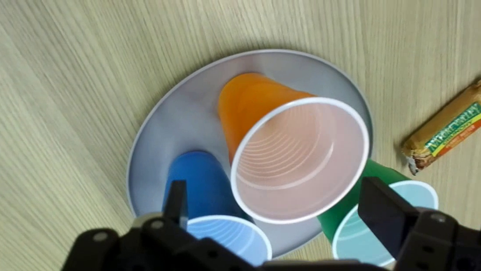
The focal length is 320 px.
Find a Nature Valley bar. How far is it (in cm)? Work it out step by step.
Pixel: (450, 125)
Edges: (439, 109), (463, 140)
Size in pixels = √((463 - 439)² + (140 - 109)²) = 39 px
Real size ≈ 4.4 cm
Distance = focal length × real size / size in pixels = 320 × 4.4 / 39 = 36.1 cm
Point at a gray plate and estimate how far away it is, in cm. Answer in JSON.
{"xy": [188, 110], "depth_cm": 29.7}
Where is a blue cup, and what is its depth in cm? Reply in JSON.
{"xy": [206, 181], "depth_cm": 26.5}
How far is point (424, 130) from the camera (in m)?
0.361
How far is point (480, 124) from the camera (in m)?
0.351
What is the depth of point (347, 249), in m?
0.303
